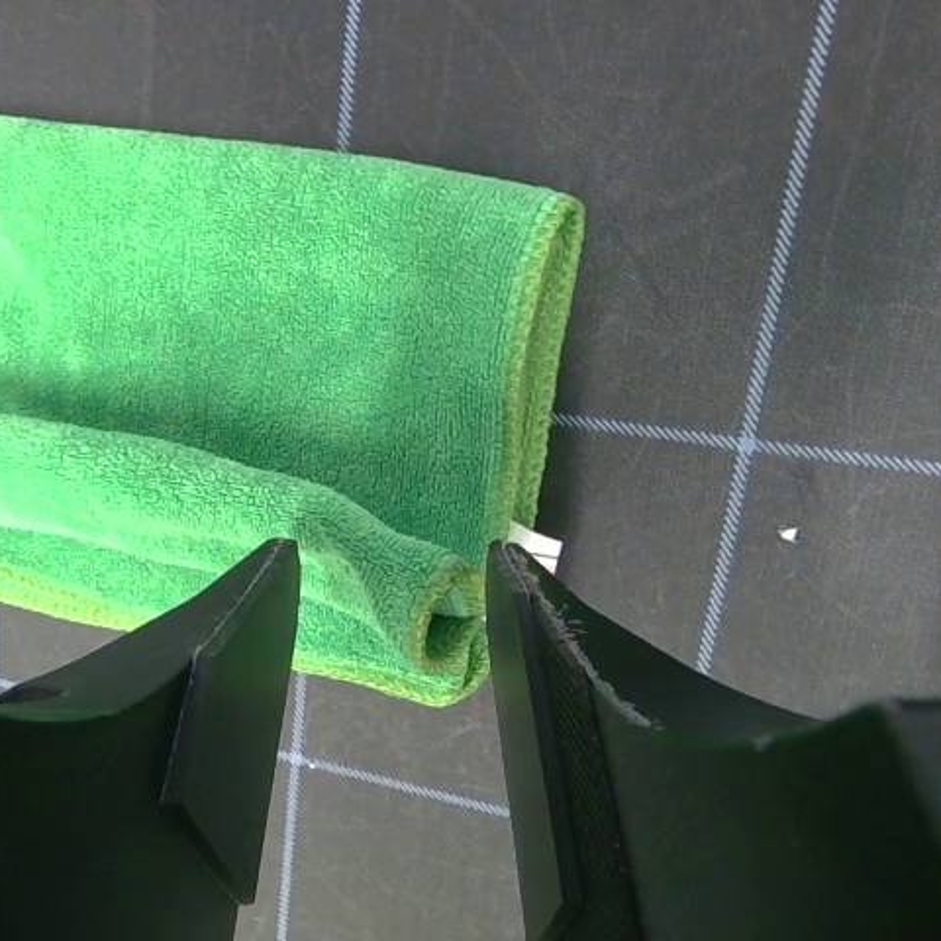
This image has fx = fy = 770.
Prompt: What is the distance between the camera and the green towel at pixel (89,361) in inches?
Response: 8.0 inches.

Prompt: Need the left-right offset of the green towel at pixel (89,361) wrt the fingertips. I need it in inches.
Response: 3.2 inches left.

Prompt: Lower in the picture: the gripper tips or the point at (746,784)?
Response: The point at (746,784).

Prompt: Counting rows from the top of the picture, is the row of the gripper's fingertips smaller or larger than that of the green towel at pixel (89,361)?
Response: Larger.

